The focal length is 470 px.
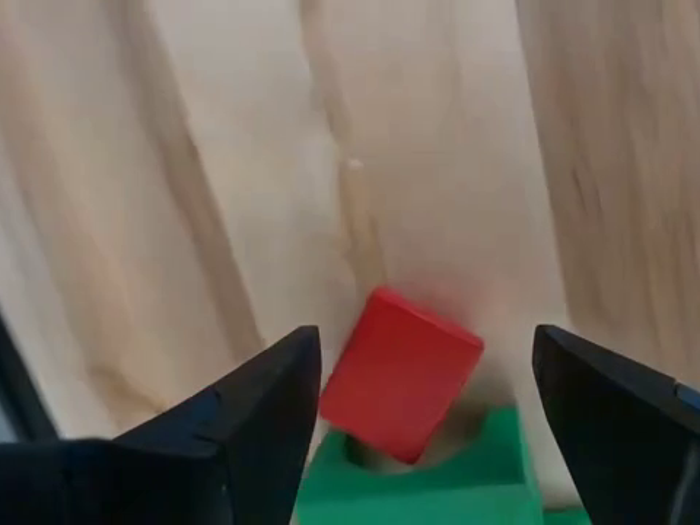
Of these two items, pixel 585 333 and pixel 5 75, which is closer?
pixel 585 333

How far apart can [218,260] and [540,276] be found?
0.305ft

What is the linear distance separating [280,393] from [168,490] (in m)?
0.03

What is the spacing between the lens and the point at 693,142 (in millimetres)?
101

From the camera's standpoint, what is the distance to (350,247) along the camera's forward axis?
0.13 metres

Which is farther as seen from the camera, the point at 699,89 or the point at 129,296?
the point at 129,296

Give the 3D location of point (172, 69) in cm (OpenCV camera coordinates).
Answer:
(-4.8, -5.2, 13.2)

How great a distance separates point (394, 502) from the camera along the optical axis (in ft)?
0.40

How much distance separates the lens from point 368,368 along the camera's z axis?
0.400ft

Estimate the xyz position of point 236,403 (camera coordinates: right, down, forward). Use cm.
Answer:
(-1.6, 2.1, 7.1)

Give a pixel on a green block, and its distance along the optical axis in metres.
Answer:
(460, 467), 0.122 metres

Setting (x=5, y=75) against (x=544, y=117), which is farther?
(x=5, y=75)

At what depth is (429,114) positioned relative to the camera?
0.12 meters

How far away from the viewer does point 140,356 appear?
0.548ft

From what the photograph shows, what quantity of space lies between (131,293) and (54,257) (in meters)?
0.03

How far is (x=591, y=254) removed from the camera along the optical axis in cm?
11.5

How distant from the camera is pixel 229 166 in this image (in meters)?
0.14

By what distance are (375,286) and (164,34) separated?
0.09 metres
